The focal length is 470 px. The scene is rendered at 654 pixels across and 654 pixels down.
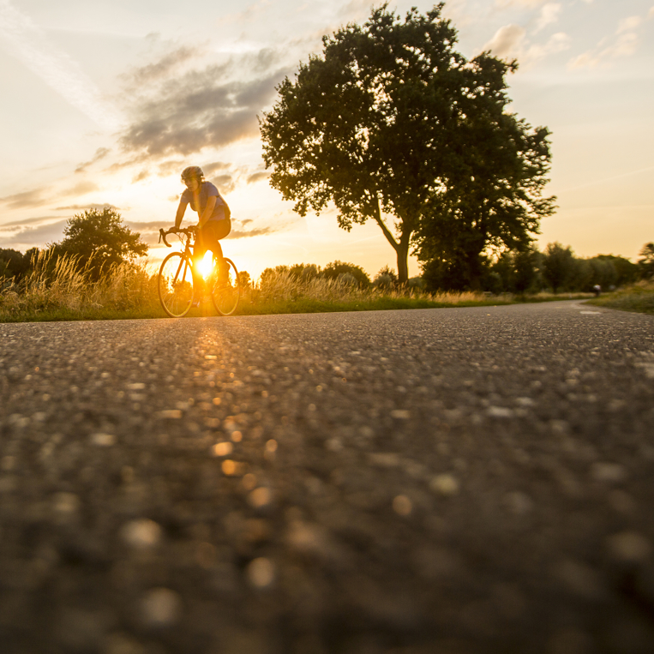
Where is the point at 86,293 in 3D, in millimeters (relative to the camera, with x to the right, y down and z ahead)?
(-4711, -651, 9264)

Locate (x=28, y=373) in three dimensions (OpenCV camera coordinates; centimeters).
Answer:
(-147, 23, 233)

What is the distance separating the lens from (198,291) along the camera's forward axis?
295 inches

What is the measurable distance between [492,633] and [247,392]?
138 centimetres

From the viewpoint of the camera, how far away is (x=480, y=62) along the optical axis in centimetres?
2294

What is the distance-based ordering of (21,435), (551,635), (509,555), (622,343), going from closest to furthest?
(551,635), (509,555), (21,435), (622,343)

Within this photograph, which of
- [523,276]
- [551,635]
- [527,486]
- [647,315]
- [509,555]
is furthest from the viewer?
[523,276]

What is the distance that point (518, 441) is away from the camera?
123 cm

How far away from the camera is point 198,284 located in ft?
24.6

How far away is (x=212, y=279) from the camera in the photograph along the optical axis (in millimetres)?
7787

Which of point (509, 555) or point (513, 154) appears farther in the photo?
point (513, 154)

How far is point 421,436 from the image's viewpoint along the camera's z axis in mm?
1279

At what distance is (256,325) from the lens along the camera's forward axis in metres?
5.60

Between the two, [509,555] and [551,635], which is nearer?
[551,635]

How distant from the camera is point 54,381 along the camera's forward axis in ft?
7.03

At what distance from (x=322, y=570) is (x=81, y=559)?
40 cm

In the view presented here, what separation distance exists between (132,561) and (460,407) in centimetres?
113

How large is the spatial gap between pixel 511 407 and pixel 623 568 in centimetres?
92

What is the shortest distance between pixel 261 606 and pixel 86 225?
147 feet

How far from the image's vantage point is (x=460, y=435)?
4.21ft

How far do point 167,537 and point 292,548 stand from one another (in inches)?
8.8

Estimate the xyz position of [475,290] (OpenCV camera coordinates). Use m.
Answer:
(10.04, -2.49, 31.93)
